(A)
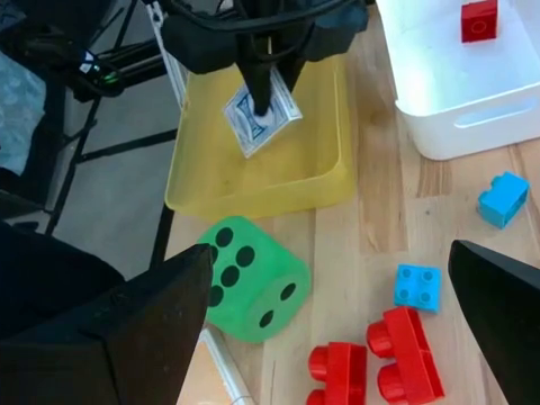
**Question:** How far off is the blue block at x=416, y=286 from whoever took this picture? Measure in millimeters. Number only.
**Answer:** 281

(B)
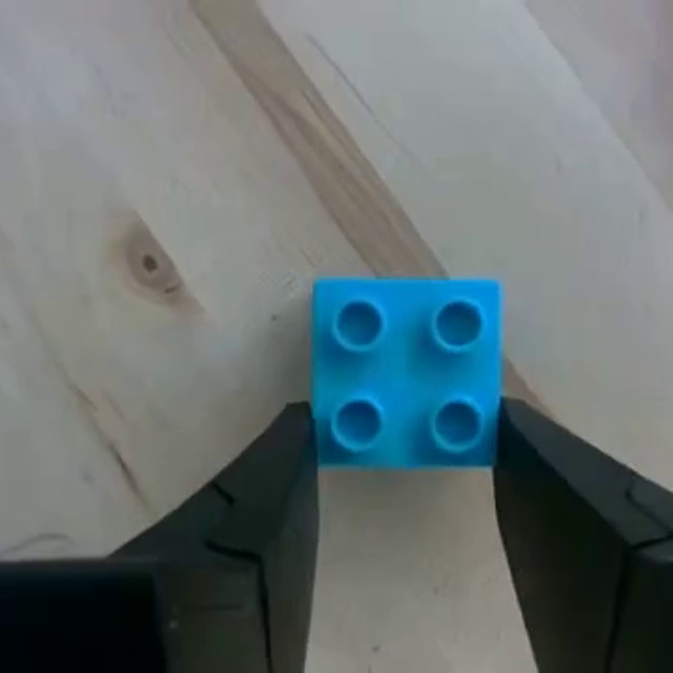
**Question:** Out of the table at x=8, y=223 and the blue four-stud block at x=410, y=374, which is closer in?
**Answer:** blue four-stud block

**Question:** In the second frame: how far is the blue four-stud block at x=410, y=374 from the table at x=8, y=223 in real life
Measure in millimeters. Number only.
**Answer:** 88

